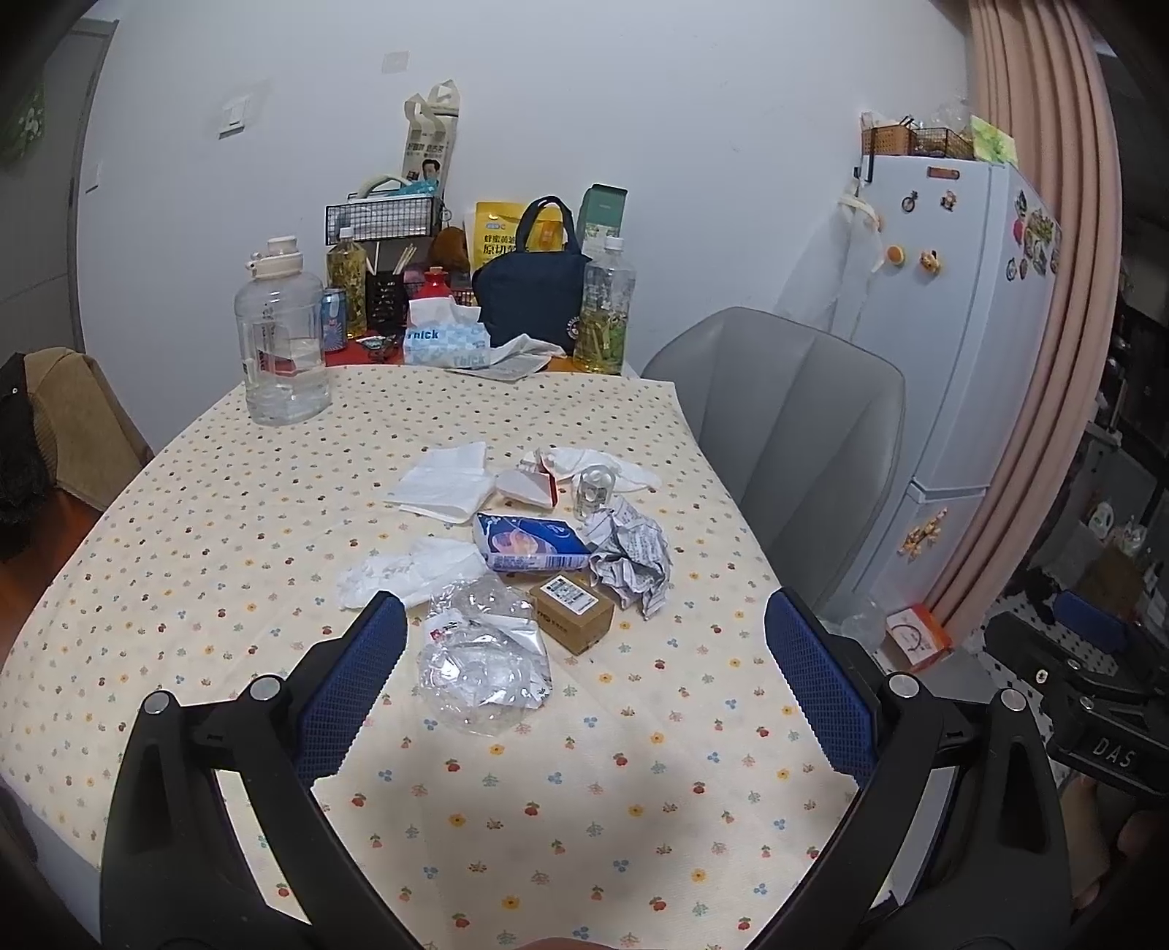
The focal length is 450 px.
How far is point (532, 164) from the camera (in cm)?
90.4
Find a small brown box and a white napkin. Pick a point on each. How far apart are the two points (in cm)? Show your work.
Small brown box: pixel (574, 612), depth ≈ 26.2 cm
White napkin: pixel (436, 562), depth ≈ 27.4 cm
Gap in the image plane ≈ 9.3 cm
Depth gap = 27.4 − 26.2 = 1.2 cm
Straight-line distance = √(gap in the image plane² + depth gap²) = √(9.3² + 1.2²) = 9.4 cm
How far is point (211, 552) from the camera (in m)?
0.271
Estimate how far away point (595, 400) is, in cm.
62.6
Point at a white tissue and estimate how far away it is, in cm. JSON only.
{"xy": [566, 463], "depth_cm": 44.3}
